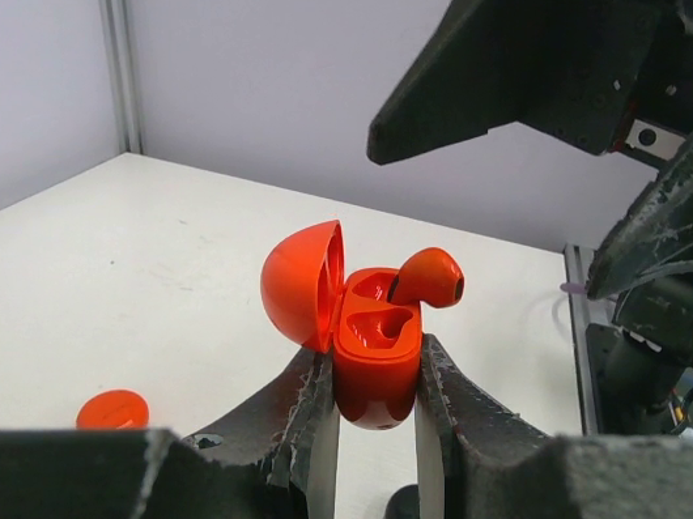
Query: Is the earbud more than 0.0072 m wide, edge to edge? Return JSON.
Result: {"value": true}
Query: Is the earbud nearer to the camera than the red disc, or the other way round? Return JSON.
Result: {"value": "earbud"}
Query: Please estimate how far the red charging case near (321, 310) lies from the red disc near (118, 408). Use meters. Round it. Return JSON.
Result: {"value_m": 0.33}
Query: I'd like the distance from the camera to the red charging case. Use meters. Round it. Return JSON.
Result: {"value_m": 0.12}
